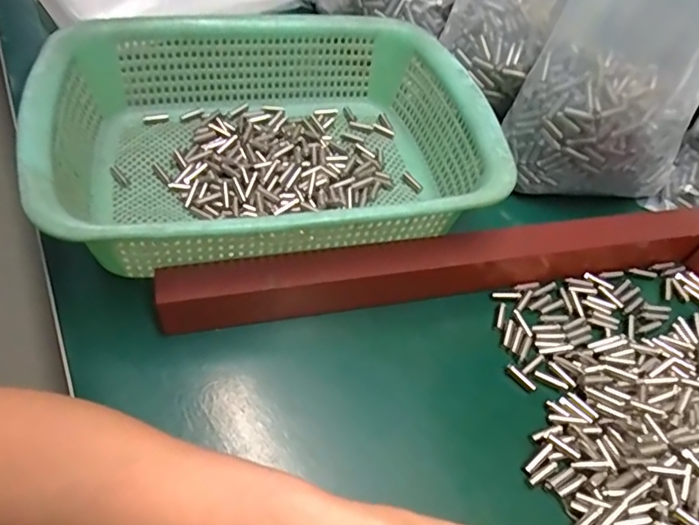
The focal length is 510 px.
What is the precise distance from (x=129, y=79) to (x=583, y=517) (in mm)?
418

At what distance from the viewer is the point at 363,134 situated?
442 mm

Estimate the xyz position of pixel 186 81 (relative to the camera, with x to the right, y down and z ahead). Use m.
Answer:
(-0.132, -0.146, 0.413)

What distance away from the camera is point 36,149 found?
0.887 ft

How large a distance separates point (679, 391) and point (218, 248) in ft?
0.982

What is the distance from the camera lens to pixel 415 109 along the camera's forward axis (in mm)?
432

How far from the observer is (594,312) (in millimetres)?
371

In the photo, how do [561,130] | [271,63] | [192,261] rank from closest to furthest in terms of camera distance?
[192,261] → [561,130] → [271,63]

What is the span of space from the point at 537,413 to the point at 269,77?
0.327m

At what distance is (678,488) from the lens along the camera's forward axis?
0.281m

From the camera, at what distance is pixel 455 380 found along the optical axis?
0.332 metres

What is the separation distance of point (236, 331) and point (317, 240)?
79 mm

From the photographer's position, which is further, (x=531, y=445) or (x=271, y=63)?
(x=271, y=63)

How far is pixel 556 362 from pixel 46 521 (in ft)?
0.972

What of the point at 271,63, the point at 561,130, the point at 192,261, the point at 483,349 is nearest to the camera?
the point at 192,261

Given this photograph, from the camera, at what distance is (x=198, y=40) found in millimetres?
392

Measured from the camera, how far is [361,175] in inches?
15.93

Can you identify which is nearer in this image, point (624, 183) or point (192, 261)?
point (192, 261)

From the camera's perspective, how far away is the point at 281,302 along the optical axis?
1.041 feet

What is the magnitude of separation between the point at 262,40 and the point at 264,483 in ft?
1.104

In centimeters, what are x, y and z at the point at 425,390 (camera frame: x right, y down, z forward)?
(4.8, 8.1, 32.6)

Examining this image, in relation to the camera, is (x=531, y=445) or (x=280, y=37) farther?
(x=280, y=37)

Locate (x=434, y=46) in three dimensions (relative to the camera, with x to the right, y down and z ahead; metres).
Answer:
(0.065, -0.164, 0.401)
